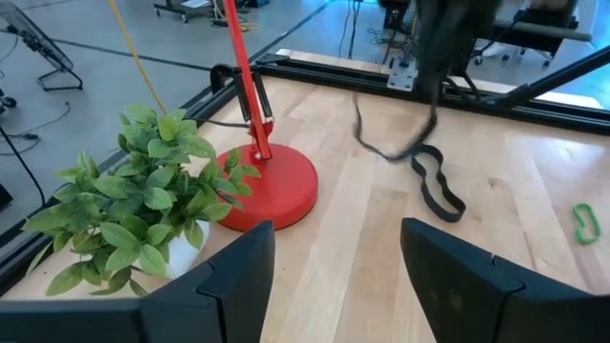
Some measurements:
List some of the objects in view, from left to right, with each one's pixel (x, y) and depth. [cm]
- green potted plant: [152, 213], 22.9 cm
- red desk lamp: [286, 190], 37.2 cm
- black rubber band: [460, 207], 38.5 cm

